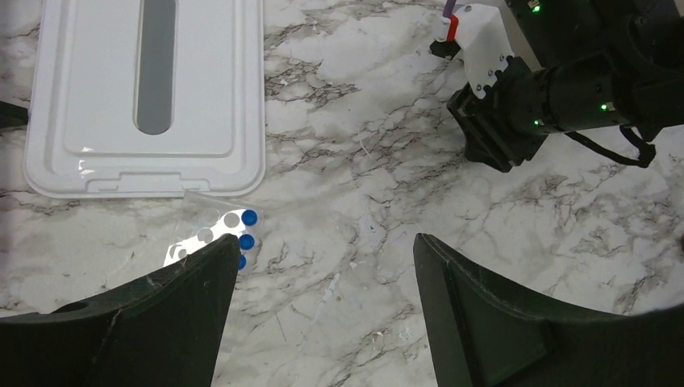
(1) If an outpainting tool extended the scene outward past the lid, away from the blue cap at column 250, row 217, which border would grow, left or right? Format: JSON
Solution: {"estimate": "left"}
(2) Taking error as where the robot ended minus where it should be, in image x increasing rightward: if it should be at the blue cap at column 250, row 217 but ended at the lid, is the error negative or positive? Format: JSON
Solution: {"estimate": "negative"}
